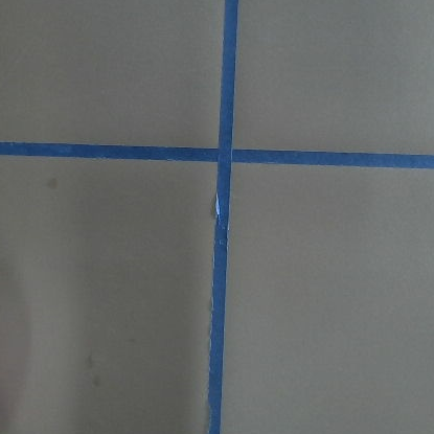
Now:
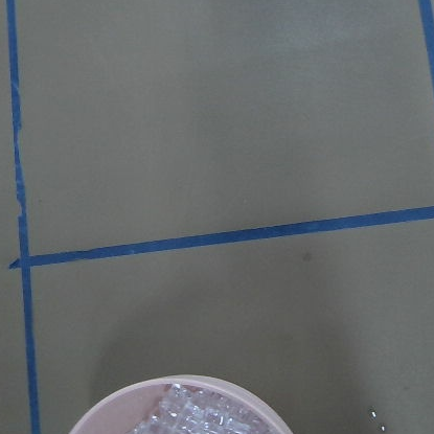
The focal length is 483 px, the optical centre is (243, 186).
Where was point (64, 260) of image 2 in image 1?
out of view
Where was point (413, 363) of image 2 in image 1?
[145, 313]
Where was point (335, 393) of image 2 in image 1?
[56, 337]
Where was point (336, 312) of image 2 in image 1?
[73, 248]
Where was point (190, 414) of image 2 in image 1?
out of view
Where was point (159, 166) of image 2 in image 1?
out of view
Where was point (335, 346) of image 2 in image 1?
[65, 286]
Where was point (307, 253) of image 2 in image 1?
[54, 179]
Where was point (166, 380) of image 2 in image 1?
out of view
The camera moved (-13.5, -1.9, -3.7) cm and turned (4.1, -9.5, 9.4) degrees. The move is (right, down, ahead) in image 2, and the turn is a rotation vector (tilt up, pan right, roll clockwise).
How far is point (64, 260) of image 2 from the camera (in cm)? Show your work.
In image 1: out of view, so can't triangulate
Depth by eye ≈ 46.9 cm
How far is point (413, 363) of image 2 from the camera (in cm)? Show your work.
In image 1: (145, 313)
Lens distortion: small
Without the rotation = (145, 313) rotated by (-4.1, 9.5, -9.4) degrees = (250, 356)
Parallax in x = 250 − 413 = -163 px
Pixels from centre = 250 − 243 = 7 px
Depth = (focal length × move right − pixels from centre × move ahead) ÷ parallax = (483 × (-13.5) − 7 × (-3.7)) ÷ (-163) = (-6520.5 − (-25.9)) ÷ (-163) = -6494.6 ÷ (-163) = 39.8 cm
